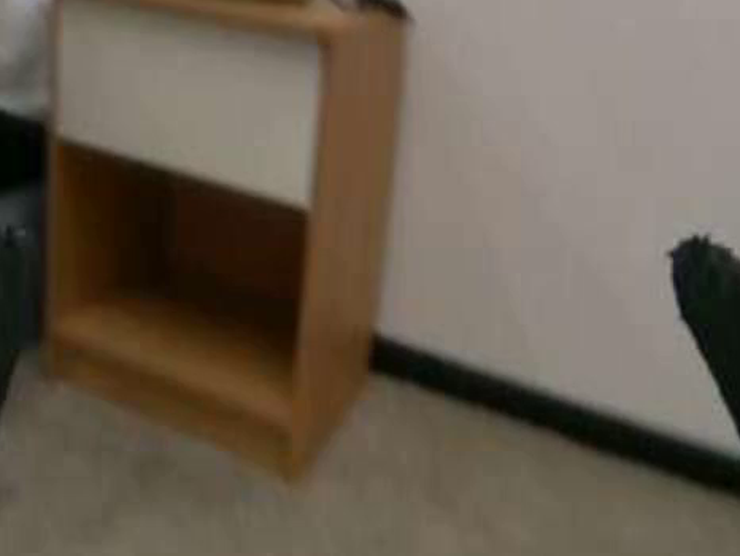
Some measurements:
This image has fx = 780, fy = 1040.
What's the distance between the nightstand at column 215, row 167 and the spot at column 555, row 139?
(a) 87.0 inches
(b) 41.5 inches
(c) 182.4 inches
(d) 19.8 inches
d
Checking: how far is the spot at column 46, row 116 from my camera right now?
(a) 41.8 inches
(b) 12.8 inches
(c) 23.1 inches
a
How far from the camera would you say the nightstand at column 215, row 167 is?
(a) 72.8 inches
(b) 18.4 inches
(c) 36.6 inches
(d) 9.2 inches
c
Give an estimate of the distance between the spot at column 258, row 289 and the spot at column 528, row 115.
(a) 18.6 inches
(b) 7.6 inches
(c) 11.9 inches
a
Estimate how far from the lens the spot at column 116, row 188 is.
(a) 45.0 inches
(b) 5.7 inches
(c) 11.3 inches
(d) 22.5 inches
a
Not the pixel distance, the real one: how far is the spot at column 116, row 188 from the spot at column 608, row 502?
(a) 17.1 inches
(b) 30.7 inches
b
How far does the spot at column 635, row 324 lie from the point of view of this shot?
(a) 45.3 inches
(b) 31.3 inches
a
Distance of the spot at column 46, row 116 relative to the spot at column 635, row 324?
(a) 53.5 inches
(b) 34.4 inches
b
